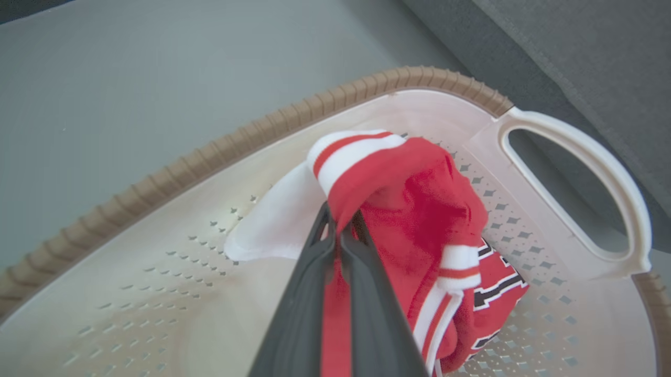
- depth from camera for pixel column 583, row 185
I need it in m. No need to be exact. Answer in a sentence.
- Pixel column 583, row 185 is at a depth of 0.25 m.
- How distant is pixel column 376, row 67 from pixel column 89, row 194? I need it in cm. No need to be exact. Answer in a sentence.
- The vector from pixel column 89, row 194 to pixel column 376, row 67 has a length of 35 cm.
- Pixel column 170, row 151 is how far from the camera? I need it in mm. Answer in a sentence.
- Seen from the camera, pixel column 170, row 151 lies at a depth of 249 mm.
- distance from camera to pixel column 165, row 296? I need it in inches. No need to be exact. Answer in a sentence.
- From the viewpoint of this photo, pixel column 165, row 296 is 7 in away.
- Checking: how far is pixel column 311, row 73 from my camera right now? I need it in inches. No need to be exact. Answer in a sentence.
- Relative to the camera, pixel column 311, row 73 sits at a depth of 12 in.
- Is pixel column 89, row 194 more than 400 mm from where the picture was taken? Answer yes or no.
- No.
